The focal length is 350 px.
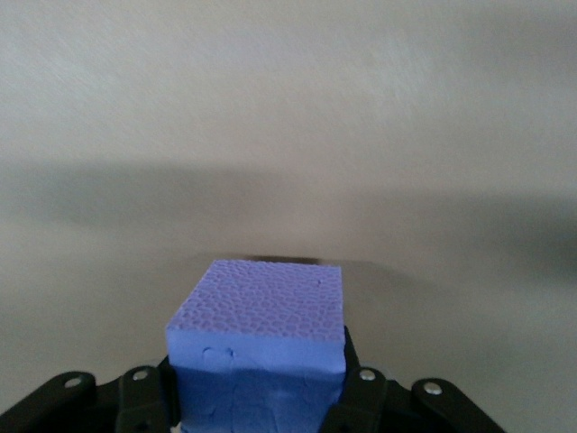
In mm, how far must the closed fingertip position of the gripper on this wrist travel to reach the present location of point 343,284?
53

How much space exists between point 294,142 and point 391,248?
7.4cm

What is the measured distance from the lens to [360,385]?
0.358 feet

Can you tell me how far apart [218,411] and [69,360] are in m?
0.135

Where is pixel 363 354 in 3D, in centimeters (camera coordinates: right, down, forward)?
(4.1, 7.6, 19.8)

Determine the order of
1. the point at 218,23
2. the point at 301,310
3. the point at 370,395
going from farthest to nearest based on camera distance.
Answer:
the point at 218,23
the point at 301,310
the point at 370,395

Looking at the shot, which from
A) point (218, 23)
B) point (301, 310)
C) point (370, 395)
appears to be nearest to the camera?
point (370, 395)

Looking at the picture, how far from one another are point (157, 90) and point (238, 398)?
0.454 feet

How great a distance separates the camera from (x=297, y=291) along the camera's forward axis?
13.7 cm

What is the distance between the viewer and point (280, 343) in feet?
0.362

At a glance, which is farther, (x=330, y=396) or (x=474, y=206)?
(x=474, y=206)

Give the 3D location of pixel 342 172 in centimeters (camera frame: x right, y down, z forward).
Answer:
(2.5, -2.4, 17.3)

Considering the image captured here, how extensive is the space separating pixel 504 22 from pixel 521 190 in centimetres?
7.9

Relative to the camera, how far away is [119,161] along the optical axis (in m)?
0.174

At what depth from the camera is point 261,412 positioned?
0.118 meters

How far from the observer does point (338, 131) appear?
0.551 ft

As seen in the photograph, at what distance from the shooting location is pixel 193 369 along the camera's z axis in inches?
4.58

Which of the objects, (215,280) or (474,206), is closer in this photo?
(215,280)

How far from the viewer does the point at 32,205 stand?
18.0 centimetres

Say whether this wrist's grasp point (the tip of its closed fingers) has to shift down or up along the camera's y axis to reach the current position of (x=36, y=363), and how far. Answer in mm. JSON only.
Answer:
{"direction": "down", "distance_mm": 22}

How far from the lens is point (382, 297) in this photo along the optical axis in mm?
189

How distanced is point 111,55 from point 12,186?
8.5cm

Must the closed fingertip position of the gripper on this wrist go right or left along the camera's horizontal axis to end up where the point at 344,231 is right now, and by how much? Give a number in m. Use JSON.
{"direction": "right", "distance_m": 0.038}

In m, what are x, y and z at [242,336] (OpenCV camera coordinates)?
(-0.016, 0.037, 0.111)

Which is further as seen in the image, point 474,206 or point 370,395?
point 474,206

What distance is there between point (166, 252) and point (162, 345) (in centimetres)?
5.7

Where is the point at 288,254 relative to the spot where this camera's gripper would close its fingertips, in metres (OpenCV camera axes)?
(0.009, -0.044, 0.020)
